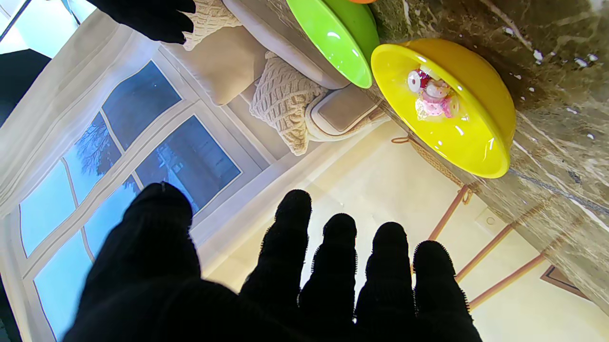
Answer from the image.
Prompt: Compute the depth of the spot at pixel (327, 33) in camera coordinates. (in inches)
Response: From where the picture was taken, the spot at pixel (327, 33) is about 12.9 inches away.

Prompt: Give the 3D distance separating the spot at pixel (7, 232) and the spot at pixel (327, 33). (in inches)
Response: The distance separating the spot at pixel (7, 232) and the spot at pixel (327, 33) is roughly 40.2 inches.

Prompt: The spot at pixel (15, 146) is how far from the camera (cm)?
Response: The distance from the camera to the spot at pixel (15, 146) is 77.7 centimeters.

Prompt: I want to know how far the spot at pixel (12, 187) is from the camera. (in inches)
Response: In this image, the depth of the spot at pixel (12, 187) is roughly 29.8 inches.

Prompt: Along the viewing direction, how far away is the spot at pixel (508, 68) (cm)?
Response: Seen from the camera, the spot at pixel (508, 68) lies at a depth of 18.3 centimeters.

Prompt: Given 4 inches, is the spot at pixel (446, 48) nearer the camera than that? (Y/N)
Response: N

